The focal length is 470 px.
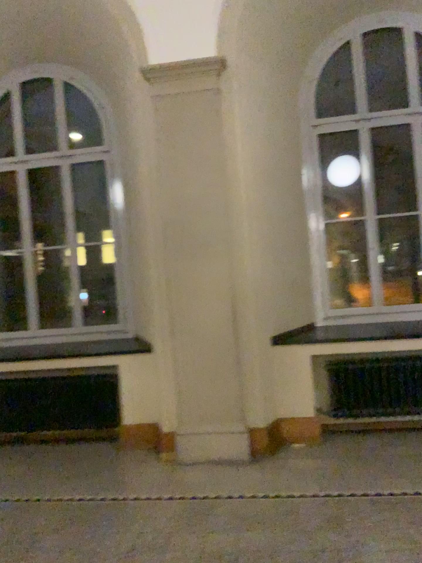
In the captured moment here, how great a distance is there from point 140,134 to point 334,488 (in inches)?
123

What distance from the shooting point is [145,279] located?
13.6ft

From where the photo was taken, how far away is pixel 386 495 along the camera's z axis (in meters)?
3.05

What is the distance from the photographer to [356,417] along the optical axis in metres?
4.25

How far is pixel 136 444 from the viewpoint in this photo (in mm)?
4262

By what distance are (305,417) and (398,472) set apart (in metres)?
0.99

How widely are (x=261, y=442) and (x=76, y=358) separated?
74.1 inches

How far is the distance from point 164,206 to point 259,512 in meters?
2.40

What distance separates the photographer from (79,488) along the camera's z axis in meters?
3.49

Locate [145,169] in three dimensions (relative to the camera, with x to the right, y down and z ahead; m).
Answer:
(-0.56, -0.91, 4.03)

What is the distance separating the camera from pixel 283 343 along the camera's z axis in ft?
14.0

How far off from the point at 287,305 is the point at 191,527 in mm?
2356

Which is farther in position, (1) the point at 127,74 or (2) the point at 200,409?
(1) the point at 127,74

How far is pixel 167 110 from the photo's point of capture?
3934 millimetres

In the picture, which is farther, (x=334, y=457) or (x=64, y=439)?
(x=64, y=439)

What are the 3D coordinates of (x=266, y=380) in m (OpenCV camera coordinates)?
(0.48, 0.91, 4.07)

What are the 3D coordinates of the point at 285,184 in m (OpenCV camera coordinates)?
(0.79, -0.94, 4.89)

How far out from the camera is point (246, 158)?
13.5 ft

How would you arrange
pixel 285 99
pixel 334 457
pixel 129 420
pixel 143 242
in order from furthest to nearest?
pixel 285 99, pixel 129 420, pixel 143 242, pixel 334 457

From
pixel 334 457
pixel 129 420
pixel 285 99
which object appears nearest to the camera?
pixel 334 457

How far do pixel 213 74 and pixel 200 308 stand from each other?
6.41 ft

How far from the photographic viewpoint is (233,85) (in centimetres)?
405

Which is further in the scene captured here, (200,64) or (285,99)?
(285,99)
